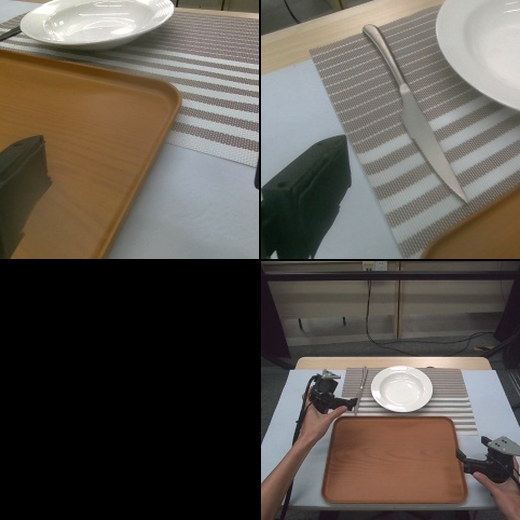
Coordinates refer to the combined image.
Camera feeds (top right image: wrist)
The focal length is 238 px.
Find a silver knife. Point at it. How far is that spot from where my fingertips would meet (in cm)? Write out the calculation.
Where the fingertips would meet: at (445, 147), depth ≈ 11.4 cm
Silver knife: at (412, 109), depth ≈ 22.7 cm
Forward = object depth - fingertip depth = 22.7 - 11.4 = 11.3 cm
Right of the fingertips ≈ -2.2 cm
Down from the fingertips ≈ -2.8 cm
Total distance = √(forward² + right² + down²) = √(11.3² + (-2.2)² + (-2.8)²) = 11.8 cm
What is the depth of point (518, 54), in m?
0.258
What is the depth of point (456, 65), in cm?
21.1
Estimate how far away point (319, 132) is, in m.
0.214
